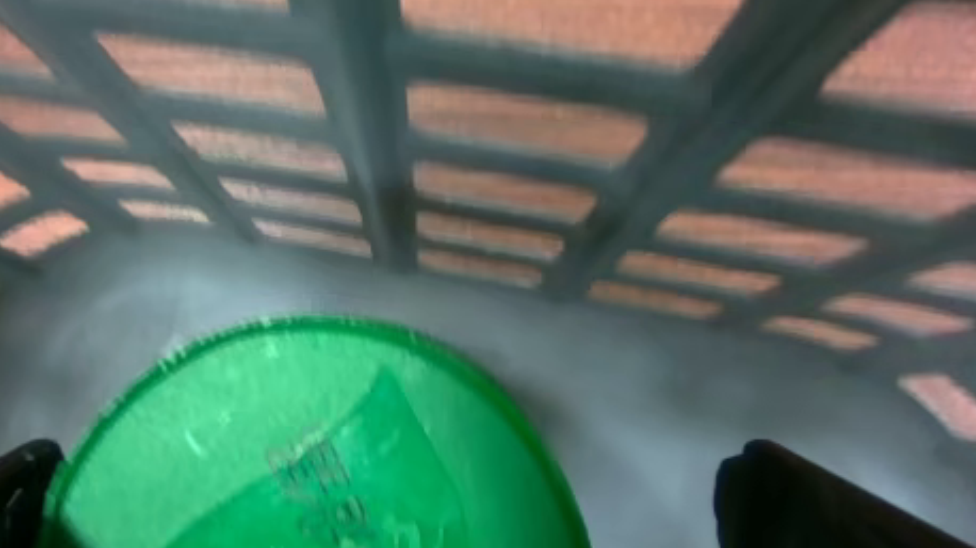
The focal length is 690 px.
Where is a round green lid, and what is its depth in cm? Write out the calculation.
Pixel: (312, 476)
Edges: (64, 465), (555, 465)
Size in the image = 555 − 64 = 491 px
Real size ≈ 5.5 cm
Distance from the camera = focal length × real size ÷ size in the image = 690 × 5.5 ÷ 491 = 7.7 cm
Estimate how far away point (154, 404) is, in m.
0.078
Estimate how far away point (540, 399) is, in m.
0.155
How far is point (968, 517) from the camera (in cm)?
13.4
